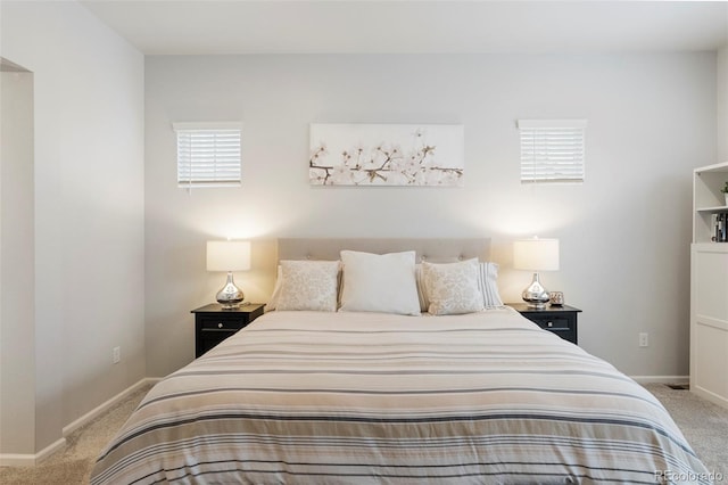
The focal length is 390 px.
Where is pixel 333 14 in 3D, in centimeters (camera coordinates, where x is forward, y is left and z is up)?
(283, 22, 165)

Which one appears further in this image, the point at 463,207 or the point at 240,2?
the point at 463,207

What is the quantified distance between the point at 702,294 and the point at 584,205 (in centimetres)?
109

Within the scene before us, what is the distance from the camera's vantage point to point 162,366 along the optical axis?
11.4 feet

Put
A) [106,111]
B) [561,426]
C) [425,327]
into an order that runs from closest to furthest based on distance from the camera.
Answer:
[561,426]
[425,327]
[106,111]

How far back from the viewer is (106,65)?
2.99m

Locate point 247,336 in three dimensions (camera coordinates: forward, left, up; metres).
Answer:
(2.04, 0.61, -0.49)

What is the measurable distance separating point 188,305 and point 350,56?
8.59 ft

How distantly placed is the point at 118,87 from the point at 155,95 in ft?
1.20

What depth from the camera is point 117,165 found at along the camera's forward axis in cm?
310

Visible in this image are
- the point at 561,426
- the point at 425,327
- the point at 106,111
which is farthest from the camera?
the point at 106,111

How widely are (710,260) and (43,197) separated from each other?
4.59 meters

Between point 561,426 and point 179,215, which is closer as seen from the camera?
point 561,426

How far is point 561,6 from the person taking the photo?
2738mm

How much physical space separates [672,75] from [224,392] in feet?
14.0

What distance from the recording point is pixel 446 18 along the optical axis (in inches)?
114

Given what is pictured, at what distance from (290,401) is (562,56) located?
3.60 meters

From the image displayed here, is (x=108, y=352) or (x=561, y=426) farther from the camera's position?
(x=108, y=352)

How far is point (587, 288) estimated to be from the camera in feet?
11.3

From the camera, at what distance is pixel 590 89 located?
3438 mm

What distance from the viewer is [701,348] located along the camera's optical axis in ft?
10.1

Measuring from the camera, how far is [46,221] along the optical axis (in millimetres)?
2305

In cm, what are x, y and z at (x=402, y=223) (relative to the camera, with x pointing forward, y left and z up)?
(344, -33, 16)
